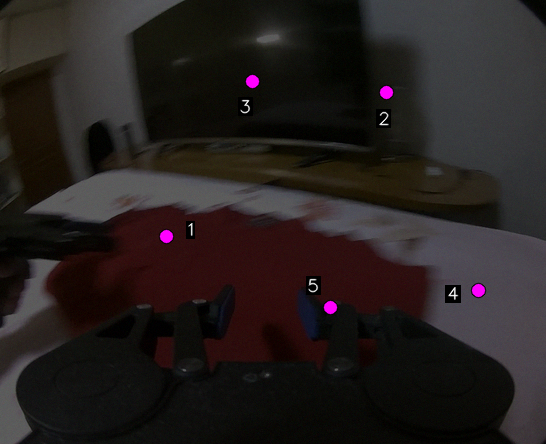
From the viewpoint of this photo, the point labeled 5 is ten centimetres away.
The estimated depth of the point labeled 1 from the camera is thirty-two centimetres.
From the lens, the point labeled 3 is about seventy-nine centimetres away.
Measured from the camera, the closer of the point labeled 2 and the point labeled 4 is the point labeled 4.
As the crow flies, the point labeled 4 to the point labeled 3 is eighty-nine centimetres.
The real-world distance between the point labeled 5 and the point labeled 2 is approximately eighty-seven centimetres.
